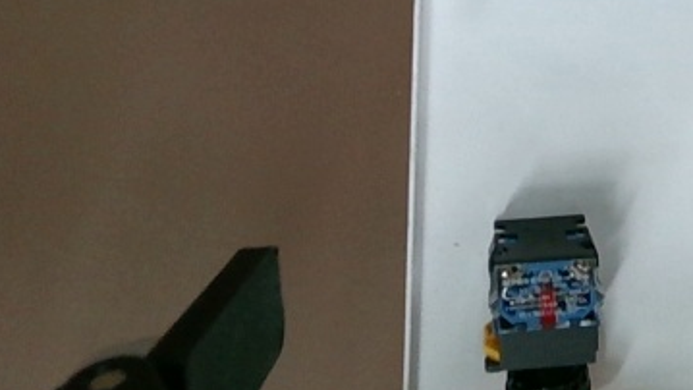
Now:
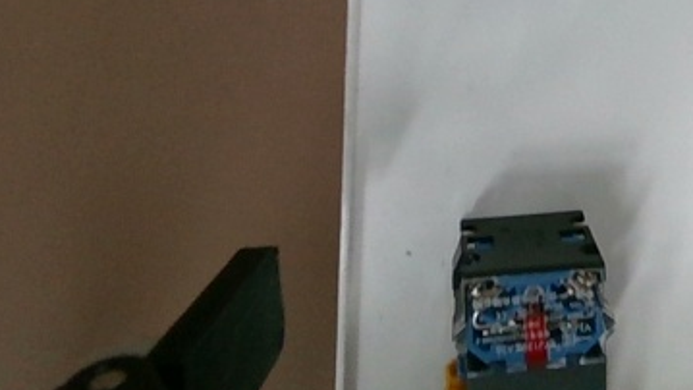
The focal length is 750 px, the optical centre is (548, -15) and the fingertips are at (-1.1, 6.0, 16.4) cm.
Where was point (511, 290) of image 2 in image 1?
[530, 273]
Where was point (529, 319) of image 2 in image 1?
[543, 294]
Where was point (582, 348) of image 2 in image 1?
[580, 314]
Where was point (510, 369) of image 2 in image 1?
[529, 328]
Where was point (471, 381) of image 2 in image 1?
[502, 336]
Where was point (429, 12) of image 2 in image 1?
[471, 72]
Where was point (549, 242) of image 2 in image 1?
[558, 238]
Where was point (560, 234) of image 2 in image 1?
[566, 233]
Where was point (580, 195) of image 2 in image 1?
[582, 203]
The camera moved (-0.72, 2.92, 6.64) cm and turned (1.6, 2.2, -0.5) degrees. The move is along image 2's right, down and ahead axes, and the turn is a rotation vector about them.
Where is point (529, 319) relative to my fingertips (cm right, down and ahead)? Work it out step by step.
In image 1: (543, 294)
Lens distortion: small
With the camera's turn undone = (543, 294) rotated by (-1.6, -2.2, 0.5) degrees = (511, 319)
Parallax in x = 511 - 529 = -18 px
Pixels from centre = 511 - 548 = -37 px
Depth = (focal length * move right - pixels from centre * move ahead) / parallax = (750 * (-0.72) - (-37) * 6.64) / (-18) = (-540 - (-245.68)) / (-18) = -294.32 / (-18) = 16.4 cm
Right of the camera = (x - centre x) * depth / focal length = (529 - 548) * 16.4 / 750 = -0.4 cm
Down from the camera = (y - centre y) * depth / focal length = (319 - (-15)) * 16.4 / 750 = 7.3 cm
Offset = (right, down, depth) - fingertips = (-0.4, 7.3, 16.4) - (-1.1, 6.0, 16.4) = (0.7, 1.3, 0.0) cm
Between the fingers? maybe
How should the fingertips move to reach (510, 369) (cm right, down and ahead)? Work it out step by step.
In image 1: (529, 328)
Lens distortion: small
With the camera's turn undone = (529, 328) rotated by (-1.6, -2.2, 0.5) degrees = (497, 354)
Parallax in y = 354 - 369 = -15 px
Pixels from centre = 354 - (-15) = 369 px
Depth = (focal length * move down - pixels from centre * move ahead) / parallax = (750 * 2.92 - 369 * 6.64) / (-15) = (2190 - 2450.16) / (-15) = -260.16 / (-15) = 17.3 cm
Right of the camera = (x - centre x) * depth / focal length = (510 - 548) * 17.3 / 750 = -0.9 cm
Down from the camera = (y - centre y) * depth / focal length = (369 - (-15)) * 17.3 / 750 = 8.9 cm
Offset = (right, down, depth) - fingertips = (-0.9, 8.9, 17.3) - (-1.1, 6.0, 16.4) = (0.2, 2.9, 0.9) cm
Between the fingers? no
